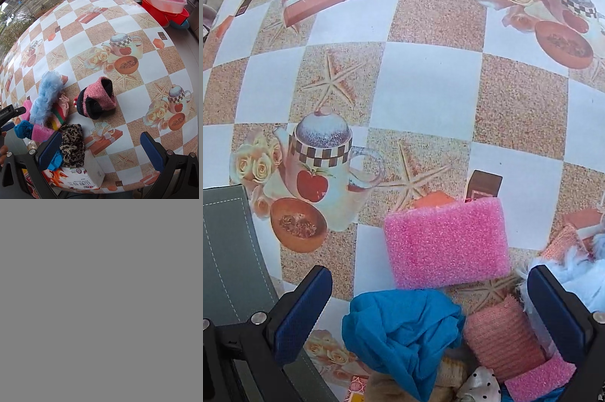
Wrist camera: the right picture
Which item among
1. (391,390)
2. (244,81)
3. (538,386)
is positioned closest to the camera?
(538,386)

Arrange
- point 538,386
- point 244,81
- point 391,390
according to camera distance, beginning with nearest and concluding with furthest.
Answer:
point 538,386
point 391,390
point 244,81

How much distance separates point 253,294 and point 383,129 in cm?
16.1

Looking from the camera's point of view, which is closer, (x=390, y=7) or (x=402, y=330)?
(x=402, y=330)

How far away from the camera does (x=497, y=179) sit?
137mm

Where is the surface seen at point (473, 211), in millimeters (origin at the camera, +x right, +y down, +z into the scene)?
(37, 5, 122)

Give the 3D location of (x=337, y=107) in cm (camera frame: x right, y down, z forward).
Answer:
(-4.6, -6.2, 14.4)

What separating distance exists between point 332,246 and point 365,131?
0.268 ft

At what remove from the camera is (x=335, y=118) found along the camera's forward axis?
14.6cm

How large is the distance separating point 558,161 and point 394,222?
0.372ft

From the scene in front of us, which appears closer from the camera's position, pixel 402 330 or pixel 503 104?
pixel 402 330

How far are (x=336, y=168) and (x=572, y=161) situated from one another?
160mm

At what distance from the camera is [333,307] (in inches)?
6.56

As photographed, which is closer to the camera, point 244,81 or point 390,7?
point 390,7

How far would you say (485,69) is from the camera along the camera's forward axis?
127 mm

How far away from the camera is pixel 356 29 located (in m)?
0.134

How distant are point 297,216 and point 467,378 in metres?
0.175

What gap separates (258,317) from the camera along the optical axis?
6.7cm

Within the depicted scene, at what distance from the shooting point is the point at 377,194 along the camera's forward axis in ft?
0.488

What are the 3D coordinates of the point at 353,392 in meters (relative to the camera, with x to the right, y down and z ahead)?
(-0.052, 0.174, 0.157)

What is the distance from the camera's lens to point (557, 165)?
5.07 inches

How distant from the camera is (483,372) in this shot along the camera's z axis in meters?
0.123
